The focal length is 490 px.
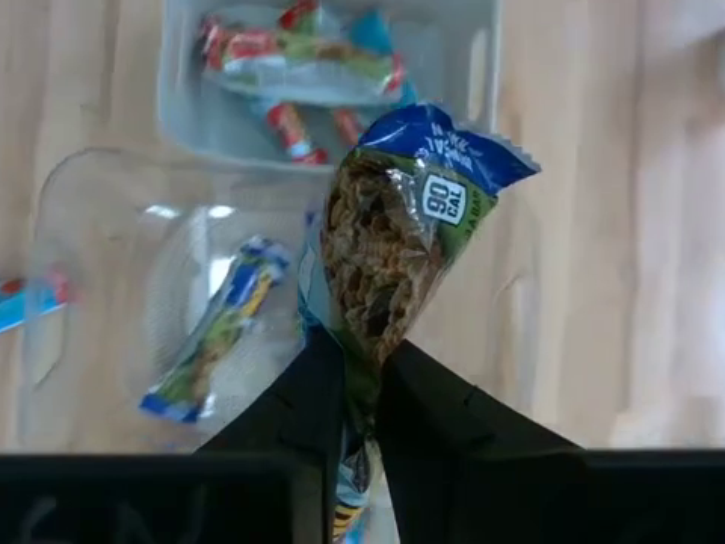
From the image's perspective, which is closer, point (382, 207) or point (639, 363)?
point (382, 207)

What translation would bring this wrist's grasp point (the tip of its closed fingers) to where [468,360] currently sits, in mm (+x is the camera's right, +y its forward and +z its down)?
(77, 265, 48)

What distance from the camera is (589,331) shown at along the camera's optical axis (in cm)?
39.1

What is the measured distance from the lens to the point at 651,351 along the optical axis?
0.398 m

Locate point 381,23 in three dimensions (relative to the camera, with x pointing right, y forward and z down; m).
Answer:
(0.012, 0.338, -0.170)

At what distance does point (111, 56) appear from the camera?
1.105 ft

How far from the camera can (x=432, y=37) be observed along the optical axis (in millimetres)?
364

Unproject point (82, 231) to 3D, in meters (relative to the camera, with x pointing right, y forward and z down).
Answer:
(-0.198, 0.330, -0.028)

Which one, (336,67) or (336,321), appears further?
(336,67)

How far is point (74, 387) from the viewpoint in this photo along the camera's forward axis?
0.328 meters

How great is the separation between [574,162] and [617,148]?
0.120 ft

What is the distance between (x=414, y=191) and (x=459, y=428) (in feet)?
0.139

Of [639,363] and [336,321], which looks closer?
[336,321]

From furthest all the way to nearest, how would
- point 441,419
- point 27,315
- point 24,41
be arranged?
point 24,41
point 27,315
point 441,419

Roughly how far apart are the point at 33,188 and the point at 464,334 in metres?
0.328

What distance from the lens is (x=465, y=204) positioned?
0.092 metres

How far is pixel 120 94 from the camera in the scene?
337 mm

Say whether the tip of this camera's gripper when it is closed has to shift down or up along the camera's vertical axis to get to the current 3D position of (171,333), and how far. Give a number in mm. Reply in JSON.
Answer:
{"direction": "down", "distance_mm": 25}

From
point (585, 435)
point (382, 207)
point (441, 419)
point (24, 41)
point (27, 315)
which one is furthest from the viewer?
point (585, 435)

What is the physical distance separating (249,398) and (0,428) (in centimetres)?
17.4

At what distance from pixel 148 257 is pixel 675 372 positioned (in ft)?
1.335

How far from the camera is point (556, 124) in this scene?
0.391 metres

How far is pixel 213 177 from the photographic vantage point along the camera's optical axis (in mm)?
343

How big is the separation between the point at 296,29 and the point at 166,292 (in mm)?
204

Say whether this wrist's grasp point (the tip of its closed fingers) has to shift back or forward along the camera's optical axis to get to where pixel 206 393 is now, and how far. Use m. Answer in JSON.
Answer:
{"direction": "forward", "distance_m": 0.212}

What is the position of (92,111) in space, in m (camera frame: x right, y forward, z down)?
(-0.192, 0.334, -0.115)

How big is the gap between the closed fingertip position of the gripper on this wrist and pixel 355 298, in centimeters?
2.2
